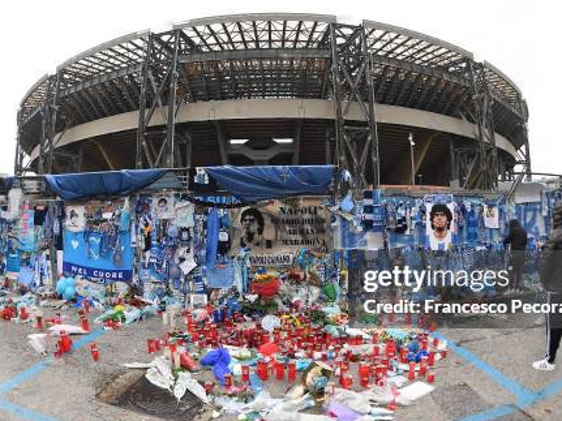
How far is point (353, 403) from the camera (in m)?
3.387
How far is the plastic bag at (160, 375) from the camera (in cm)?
396.6
